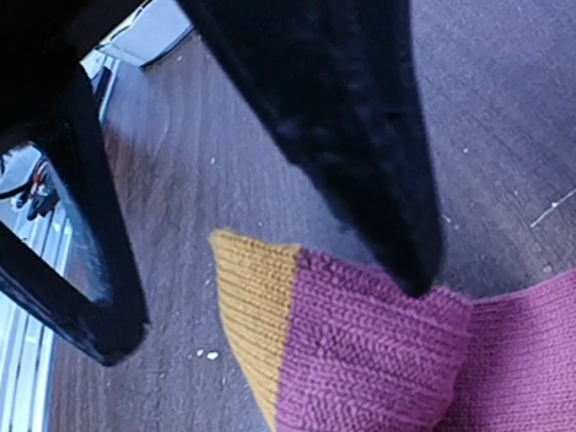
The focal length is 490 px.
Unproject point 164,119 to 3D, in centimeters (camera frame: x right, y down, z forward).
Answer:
(-7.6, -5.9, 29.4)

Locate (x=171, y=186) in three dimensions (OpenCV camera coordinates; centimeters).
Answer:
(-5.7, -1.4, 23.7)

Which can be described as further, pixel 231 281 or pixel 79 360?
pixel 79 360

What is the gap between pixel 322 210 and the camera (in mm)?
156

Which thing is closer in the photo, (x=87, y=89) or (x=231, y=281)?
(x=231, y=281)

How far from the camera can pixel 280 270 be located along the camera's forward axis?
8.5 cm

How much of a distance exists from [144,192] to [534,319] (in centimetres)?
21.3

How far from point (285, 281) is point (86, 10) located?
75mm

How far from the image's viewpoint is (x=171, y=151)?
258mm

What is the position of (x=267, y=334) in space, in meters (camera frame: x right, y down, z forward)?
(-0.004, 0.020, 0.083)

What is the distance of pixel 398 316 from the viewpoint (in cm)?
8.0

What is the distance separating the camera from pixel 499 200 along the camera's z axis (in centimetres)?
11.4

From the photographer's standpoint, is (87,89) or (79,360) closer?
(87,89)

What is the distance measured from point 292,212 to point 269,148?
4.0 cm

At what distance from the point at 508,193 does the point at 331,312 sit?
62 mm

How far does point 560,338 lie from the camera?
0.082 meters

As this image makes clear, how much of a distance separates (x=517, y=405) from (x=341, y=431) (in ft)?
0.117

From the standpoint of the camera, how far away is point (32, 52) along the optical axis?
0.341ft

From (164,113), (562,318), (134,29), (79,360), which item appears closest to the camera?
(562,318)

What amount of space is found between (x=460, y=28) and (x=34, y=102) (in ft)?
0.451

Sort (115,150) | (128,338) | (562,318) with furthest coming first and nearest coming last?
(115,150) > (128,338) > (562,318)

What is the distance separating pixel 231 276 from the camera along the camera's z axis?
3.64 inches

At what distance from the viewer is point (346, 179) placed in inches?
2.17
